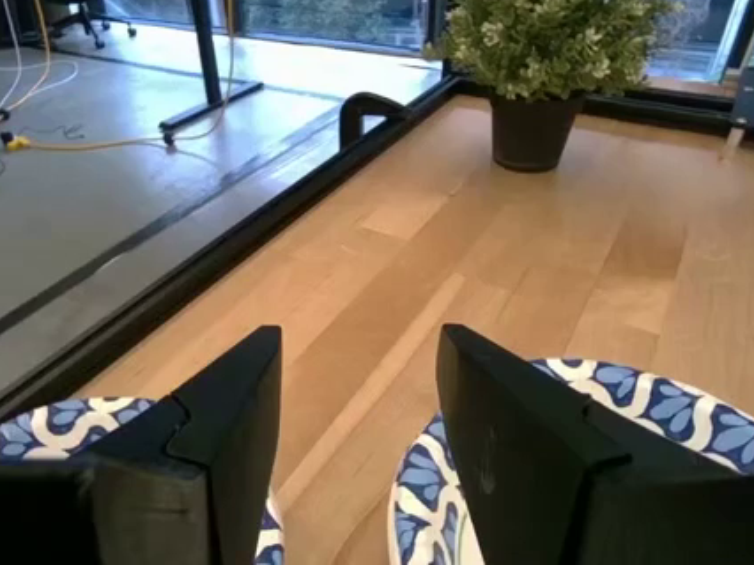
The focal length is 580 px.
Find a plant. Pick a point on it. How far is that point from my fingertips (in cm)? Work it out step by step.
Where the fingertips would meet: at (364, 351), depth ≈ 11.0 cm
Plant: at (563, 4), depth ≈ 44.7 cm
Forward = object depth - fingertip depth = 44.7 - 11.0 = 33.7 cm
Right of the fingertips ≈ 18.8 cm
Down from the fingertips ≈ -21.3 cm
Straight-line distance = sqrt(forward^2 + right^2 + down^2) = sqrt(33.7^2 + 18.8^2 + (-21.3)^2) = 44.1 cm
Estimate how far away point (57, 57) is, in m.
4.07
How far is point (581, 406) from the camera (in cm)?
7.3
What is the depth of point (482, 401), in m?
0.08
